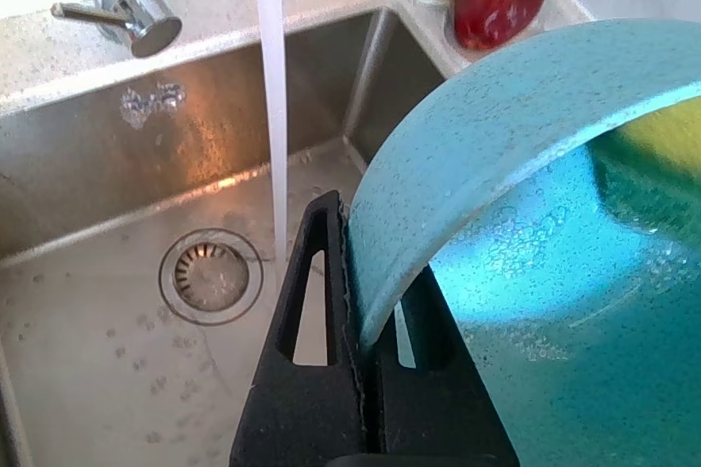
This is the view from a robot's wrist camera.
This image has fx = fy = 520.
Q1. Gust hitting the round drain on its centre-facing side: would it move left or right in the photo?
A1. left

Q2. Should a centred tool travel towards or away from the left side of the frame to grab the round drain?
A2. towards

